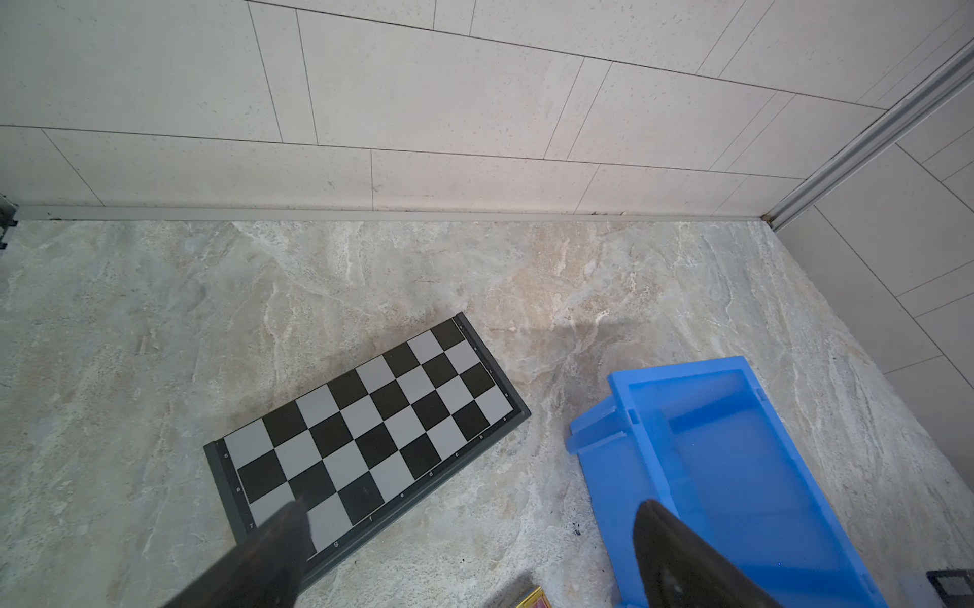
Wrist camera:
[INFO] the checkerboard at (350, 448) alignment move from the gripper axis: Left: 0.10 m / down: 0.13 m.
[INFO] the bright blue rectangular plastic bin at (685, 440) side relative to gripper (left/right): Right.
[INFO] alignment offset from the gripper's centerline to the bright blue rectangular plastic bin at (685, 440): Right: 0.24 m / down: 0.19 m.
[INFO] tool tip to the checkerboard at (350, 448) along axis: 0.15 m.
